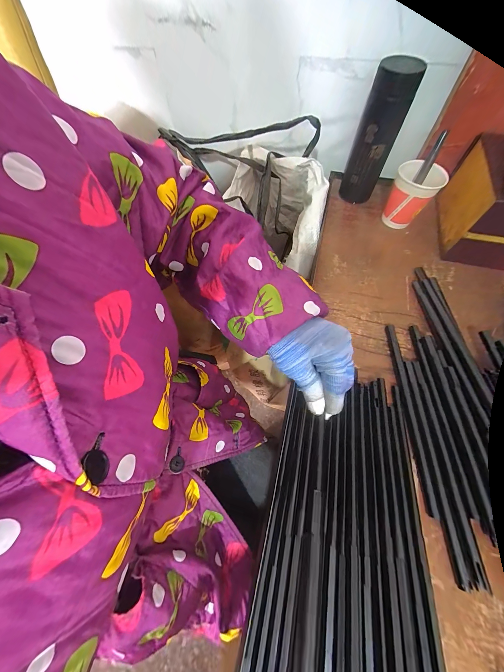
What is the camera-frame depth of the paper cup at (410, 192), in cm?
42.5
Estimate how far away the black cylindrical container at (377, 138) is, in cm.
42.3
